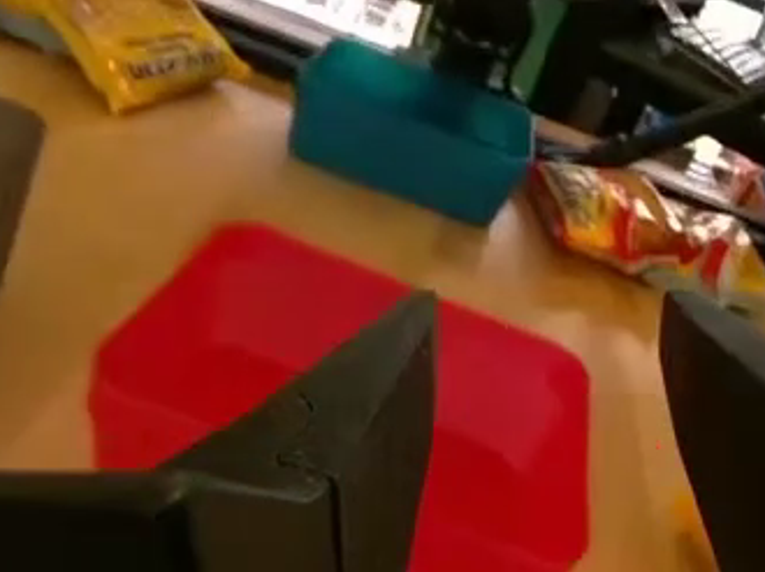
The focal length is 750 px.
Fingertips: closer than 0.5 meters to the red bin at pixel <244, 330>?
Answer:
Yes.
